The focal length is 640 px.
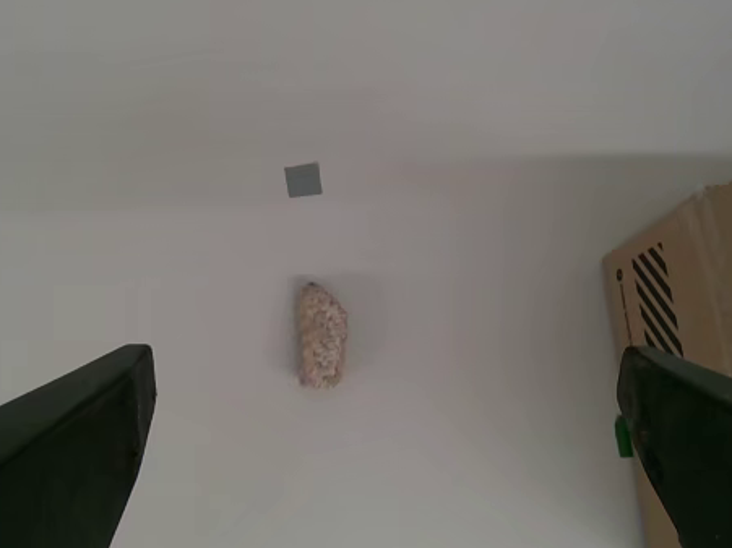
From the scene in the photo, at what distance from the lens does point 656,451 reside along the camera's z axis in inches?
3.89

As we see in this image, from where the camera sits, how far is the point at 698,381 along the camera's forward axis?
0.092m

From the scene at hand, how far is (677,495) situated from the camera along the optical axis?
9.5 centimetres

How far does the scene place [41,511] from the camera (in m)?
0.071

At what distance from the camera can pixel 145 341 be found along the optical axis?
1.226 ft

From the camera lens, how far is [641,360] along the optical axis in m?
0.104

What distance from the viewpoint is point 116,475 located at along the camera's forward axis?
0.090 m

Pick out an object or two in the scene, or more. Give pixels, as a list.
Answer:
- rock [323,336]
